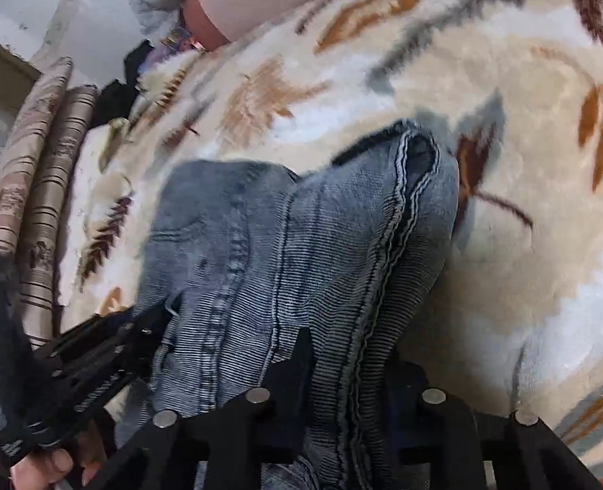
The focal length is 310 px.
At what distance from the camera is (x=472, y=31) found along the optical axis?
17.1cm

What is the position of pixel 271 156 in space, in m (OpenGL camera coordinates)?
(-0.027, 0.076, -0.260)

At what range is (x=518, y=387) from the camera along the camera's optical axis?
98 millimetres

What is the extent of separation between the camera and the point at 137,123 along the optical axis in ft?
2.049

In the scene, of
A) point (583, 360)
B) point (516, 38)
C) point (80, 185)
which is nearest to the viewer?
point (583, 360)

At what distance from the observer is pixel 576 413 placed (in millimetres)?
76

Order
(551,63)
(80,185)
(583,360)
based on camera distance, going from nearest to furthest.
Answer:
(583,360), (551,63), (80,185)

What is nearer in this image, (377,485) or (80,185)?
(377,485)

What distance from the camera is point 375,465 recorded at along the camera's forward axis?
0.090 metres

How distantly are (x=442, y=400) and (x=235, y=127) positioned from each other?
32.6 centimetres

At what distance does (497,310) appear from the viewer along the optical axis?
0.384ft

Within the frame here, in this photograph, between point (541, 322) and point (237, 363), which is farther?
point (237, 363)

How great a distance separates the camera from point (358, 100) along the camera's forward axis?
0.227 metres

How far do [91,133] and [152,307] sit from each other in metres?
0.683

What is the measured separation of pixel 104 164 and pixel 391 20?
63.0 centimetres

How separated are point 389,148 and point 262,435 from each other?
0.122 meters

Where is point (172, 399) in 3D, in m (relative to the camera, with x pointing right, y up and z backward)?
(-0.076, -0.086, -0.151)

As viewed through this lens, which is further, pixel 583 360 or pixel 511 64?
pixel 511 64

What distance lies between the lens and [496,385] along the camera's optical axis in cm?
10.5

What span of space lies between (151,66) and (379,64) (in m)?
0.697

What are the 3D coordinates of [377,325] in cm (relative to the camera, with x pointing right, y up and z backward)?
(2.6, -2.8, -10.4)

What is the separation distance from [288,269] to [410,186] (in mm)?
63

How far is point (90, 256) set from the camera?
39.9 cm
